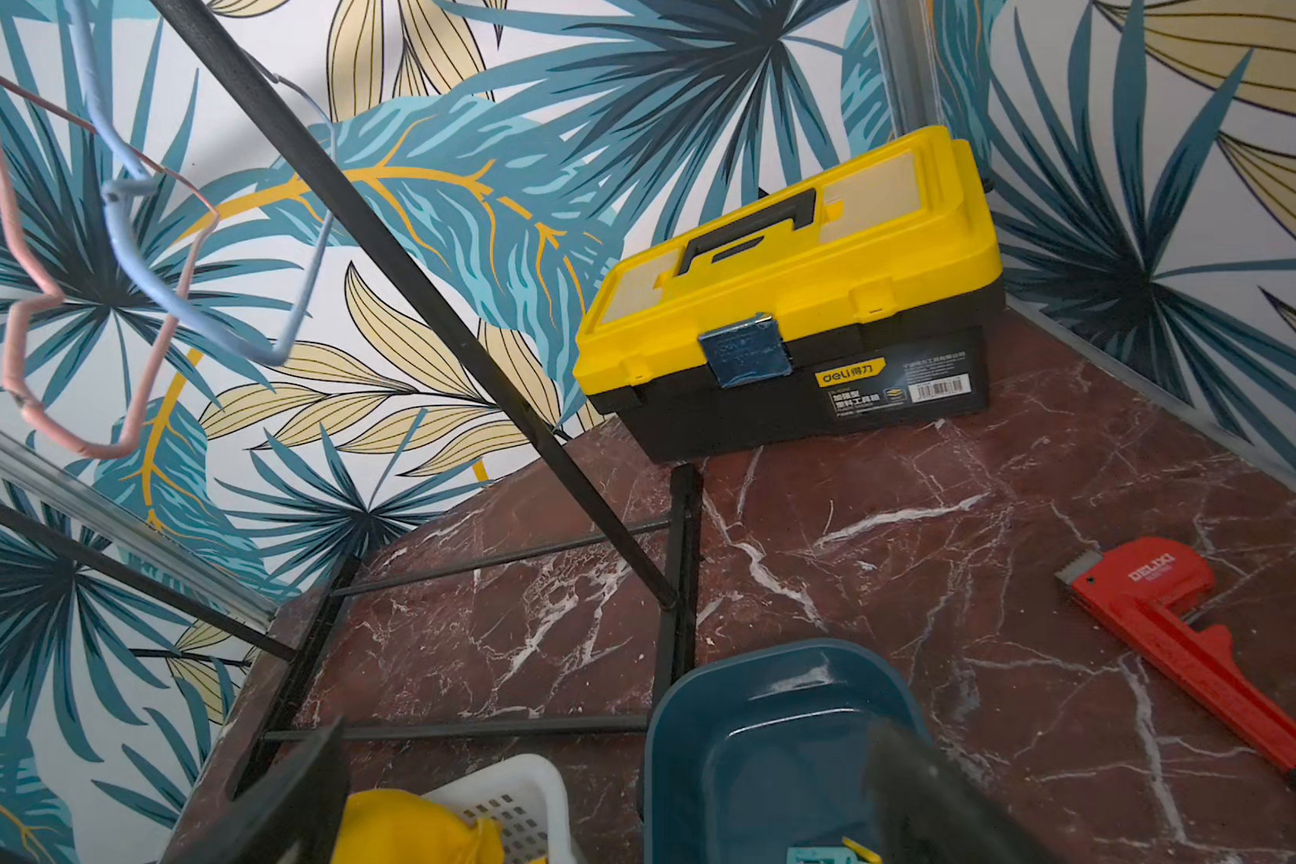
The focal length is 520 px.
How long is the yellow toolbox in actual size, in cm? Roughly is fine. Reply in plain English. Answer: The real-world length of the yellow toolbox comes to approximately 34 cm.
